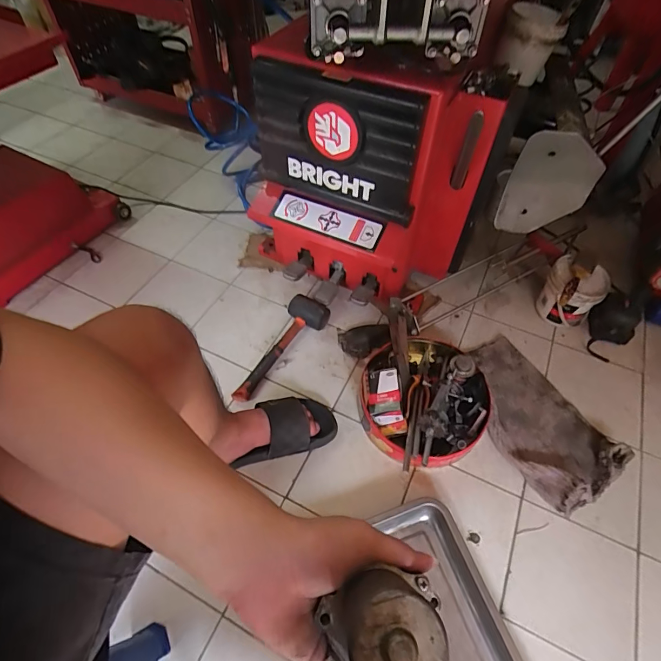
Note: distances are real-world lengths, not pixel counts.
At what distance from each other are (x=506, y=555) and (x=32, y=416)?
74.2 cm

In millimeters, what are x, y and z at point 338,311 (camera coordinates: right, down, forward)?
(20, -48, 1014)

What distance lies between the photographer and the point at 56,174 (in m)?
1.099

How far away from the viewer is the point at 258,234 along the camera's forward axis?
3.726ft

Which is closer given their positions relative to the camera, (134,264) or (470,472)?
(470,472)

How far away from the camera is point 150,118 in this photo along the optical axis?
1428 millimetres

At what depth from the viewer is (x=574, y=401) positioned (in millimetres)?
865

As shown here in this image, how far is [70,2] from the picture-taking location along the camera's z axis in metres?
1.294

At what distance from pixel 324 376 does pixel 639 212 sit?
3.471 ft

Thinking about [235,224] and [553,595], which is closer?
[553,595]

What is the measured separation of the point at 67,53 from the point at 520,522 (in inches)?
76.72

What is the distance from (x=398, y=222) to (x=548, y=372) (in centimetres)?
48.4

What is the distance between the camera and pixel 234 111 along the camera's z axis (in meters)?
1.215

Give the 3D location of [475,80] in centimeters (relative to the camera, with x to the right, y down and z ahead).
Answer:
(25.7, -44.3, 71.5)

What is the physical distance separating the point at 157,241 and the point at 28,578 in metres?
0.957

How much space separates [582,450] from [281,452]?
0.579 meters

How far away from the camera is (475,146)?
0.721 metres

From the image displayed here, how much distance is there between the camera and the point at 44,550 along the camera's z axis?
0.308 meters

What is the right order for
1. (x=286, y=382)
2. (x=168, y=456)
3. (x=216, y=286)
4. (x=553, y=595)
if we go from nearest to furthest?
(x=168, y=456), (x=553, y=595), (x=286, y=382), (x=216, y=286)

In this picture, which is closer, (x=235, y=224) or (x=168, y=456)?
(x=168, y=456)

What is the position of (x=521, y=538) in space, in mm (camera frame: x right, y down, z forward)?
(334, 365, 717)

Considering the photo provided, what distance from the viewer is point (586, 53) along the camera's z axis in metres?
1.243

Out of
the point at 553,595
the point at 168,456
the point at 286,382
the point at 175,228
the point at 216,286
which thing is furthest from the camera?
the point at 175,228
